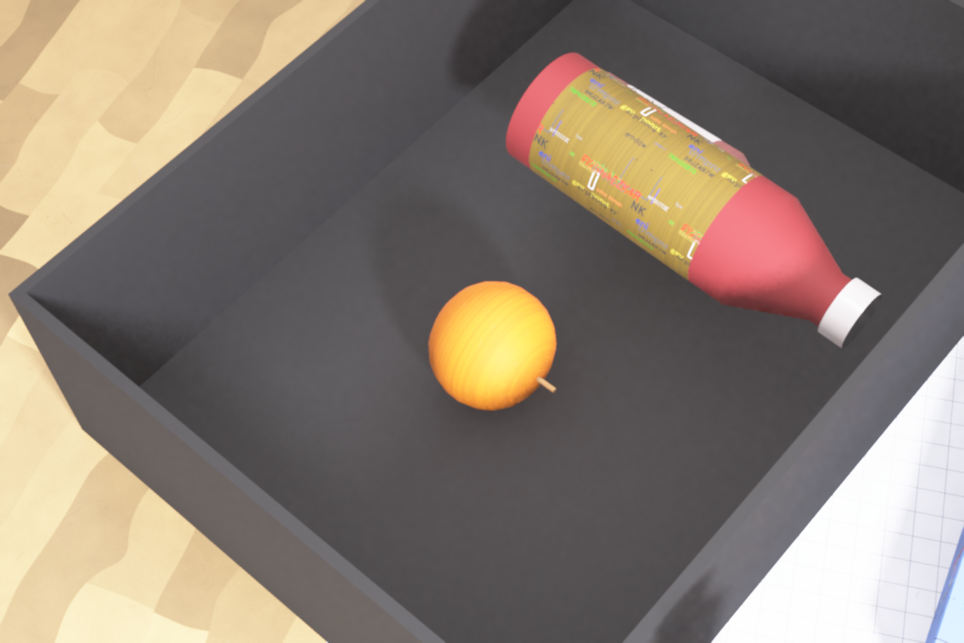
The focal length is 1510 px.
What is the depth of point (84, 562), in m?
0.704
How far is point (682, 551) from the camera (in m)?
0.692
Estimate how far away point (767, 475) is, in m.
0.582
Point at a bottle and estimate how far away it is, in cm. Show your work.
Pixel: (682, 199)
Endpoints: (524, 94), (866, 322)
Size in pixels = sqrt((866 - 524)^2 + (322 - 94)^2) = 411 px
Real size: about 19.2 cm
Distance from the camera = focal length * real size / size in pixels = 1510 * 19.2 / 411 = 70.5 cm
